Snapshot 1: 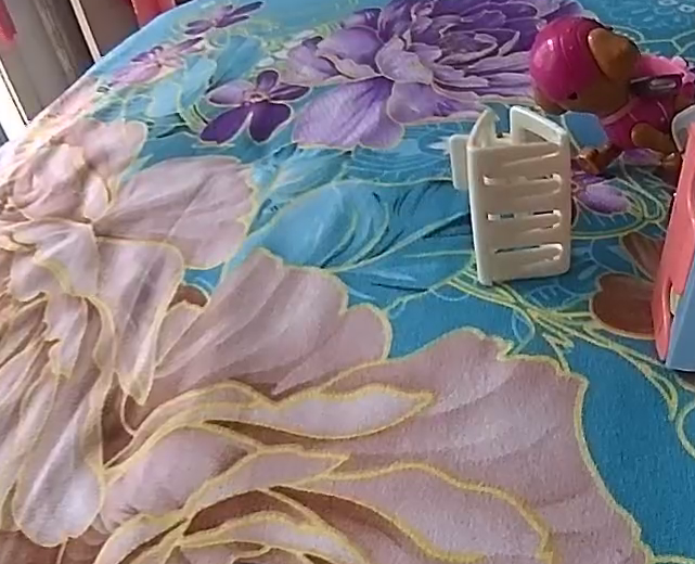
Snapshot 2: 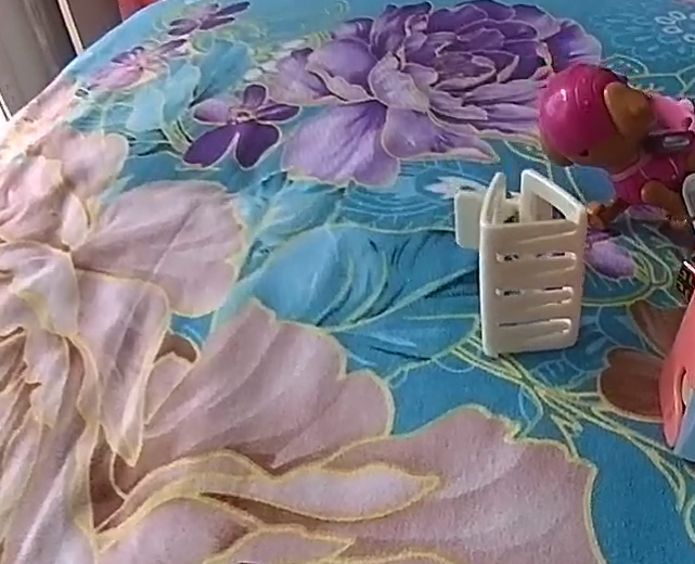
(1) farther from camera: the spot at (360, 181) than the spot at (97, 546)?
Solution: yes
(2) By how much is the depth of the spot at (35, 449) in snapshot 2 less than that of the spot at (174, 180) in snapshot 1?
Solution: 99 mm
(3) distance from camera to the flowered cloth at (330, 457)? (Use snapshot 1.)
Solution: 189 mm
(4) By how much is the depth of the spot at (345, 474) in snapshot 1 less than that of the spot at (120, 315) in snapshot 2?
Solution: 85 mm
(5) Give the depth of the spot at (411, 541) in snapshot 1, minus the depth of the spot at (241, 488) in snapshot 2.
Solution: -37 mm
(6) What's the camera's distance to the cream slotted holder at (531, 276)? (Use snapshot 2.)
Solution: 188 mm
